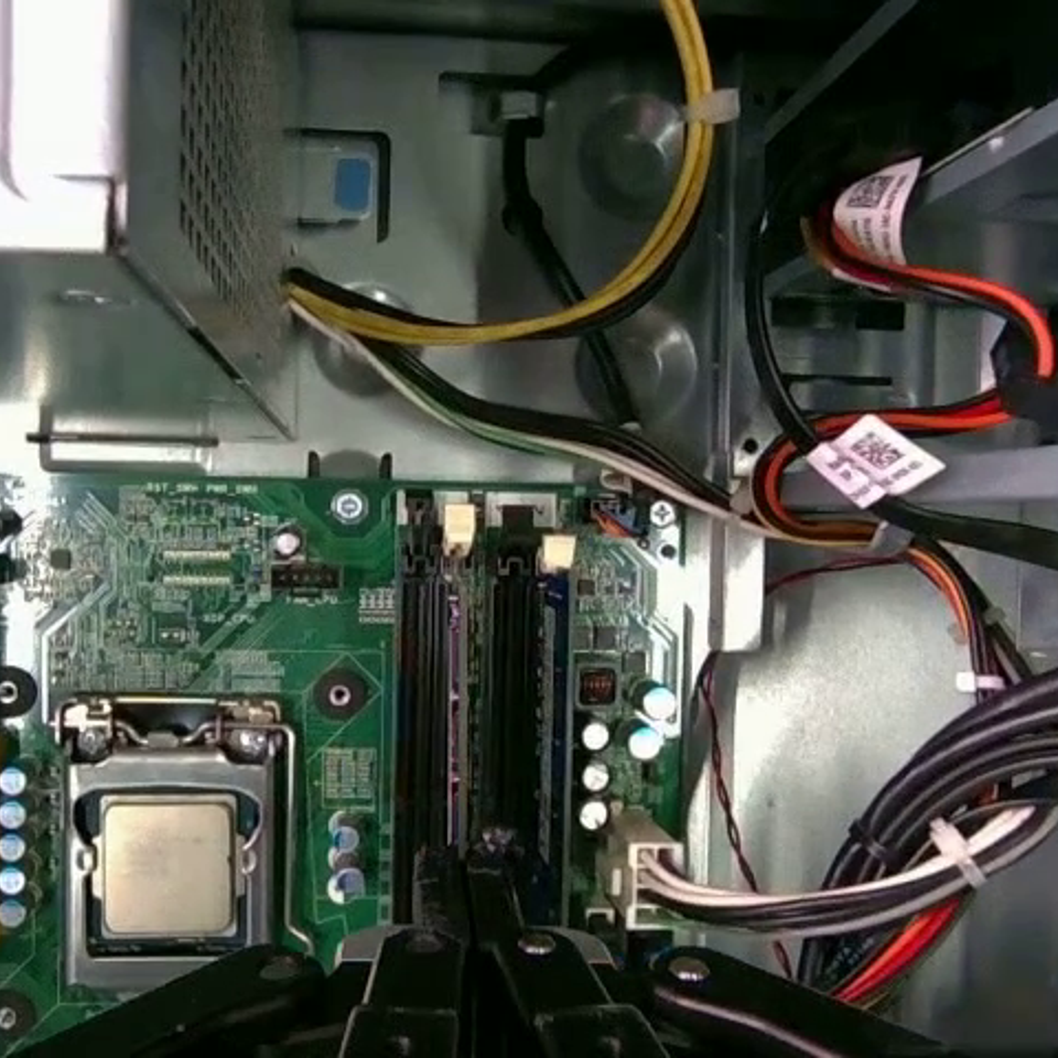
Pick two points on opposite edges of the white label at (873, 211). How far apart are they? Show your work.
True size ≈ 1.4 cm
Endpoints: (866, 254), (880, 169)
Size in pixels = sqrt((880 - 866)^2 + (254 - 169)^2) = 86 px
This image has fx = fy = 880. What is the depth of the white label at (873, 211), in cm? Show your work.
Depth = focal length * true size / size in pixels = 880 * 1.4 / 86 = 14.3 cm
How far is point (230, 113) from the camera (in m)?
0.10
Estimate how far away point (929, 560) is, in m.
0.18
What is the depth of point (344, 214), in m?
0.21
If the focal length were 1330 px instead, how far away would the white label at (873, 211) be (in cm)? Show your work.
Depth = focal length * true size / size in pixels = 1330 * 1.4 / 86 = 21.7 cm
